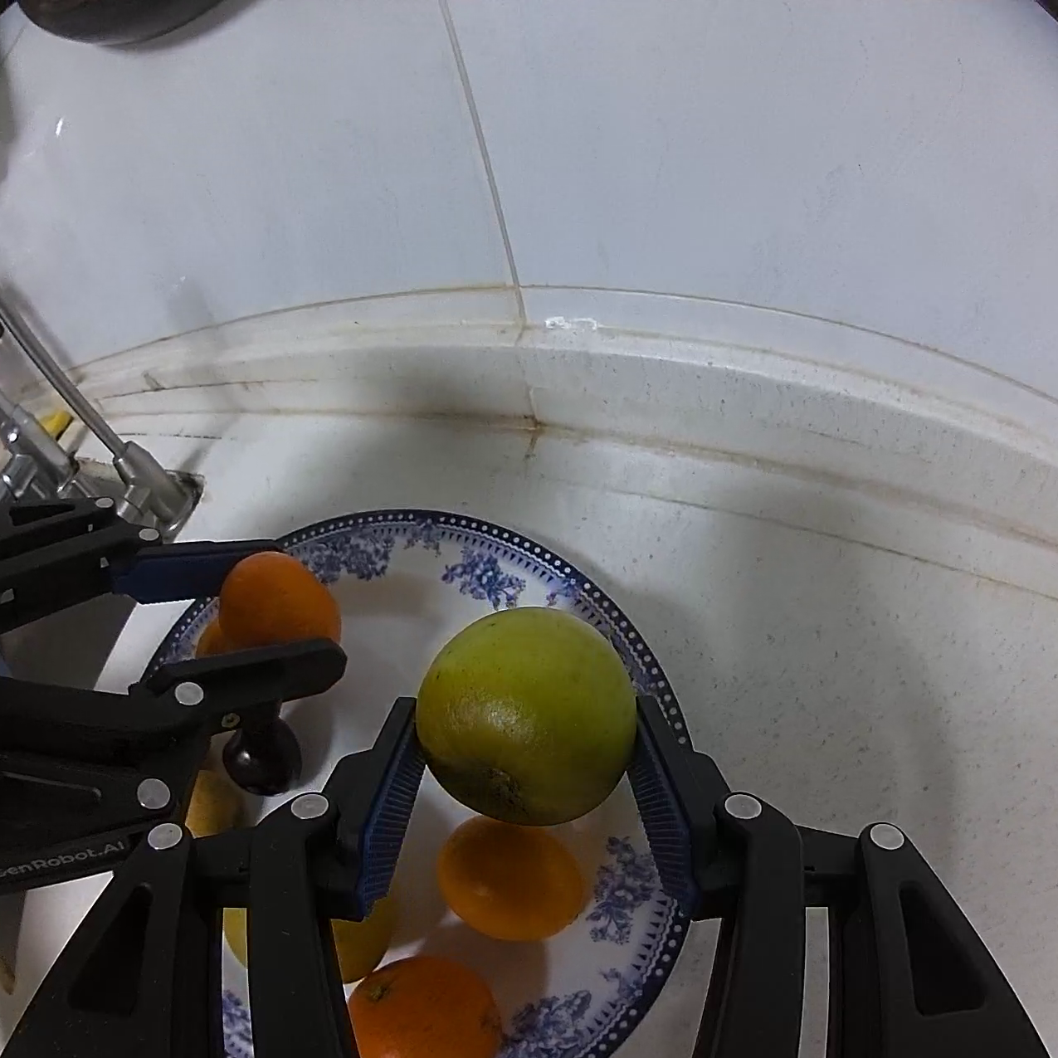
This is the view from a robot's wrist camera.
Q: Is the breadth of the large green-yellow citrus at pixel column 524, row 705 smaller than 56 mm? Answer yes or no.
A: Yes.
Q: The large green-yellow citrus at pixel column 524, row 705 to the patterned plate at pixel column 408, row 578, how far?
A: 99 mm.
Q: What's the depth of the large green-yellow citrus at pixel column 524, row 705 in this frame?
A: 91 mm.
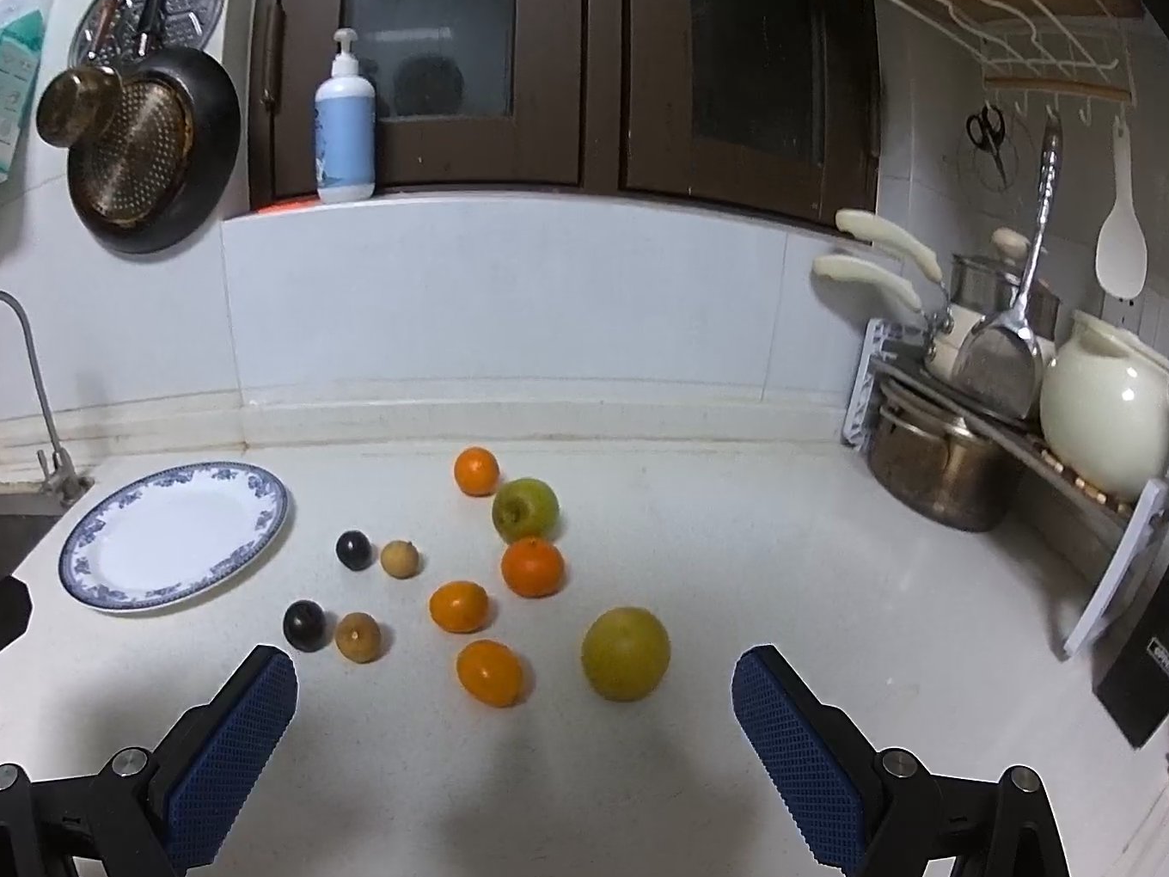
Q: The yellow-green fruit at pixel column 628, row 642 to the blue-rimmed plate at pixel column 180, row 530, how far?
A: 368 mm.
Q: What's the depth of the dark fruit at pixel column 303, row 622 in this frame?
A: 287 mm.
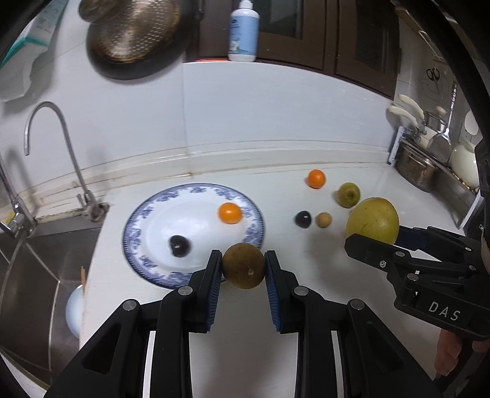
Q: The orange at pixel column 228, row 212 to the small brown round fruit at pixel column 244, row 264, how far?
A: 180 mm.
Q: What's the depth of the orange at pixel column 228, row 212 in this frame?
A: 279 mm.
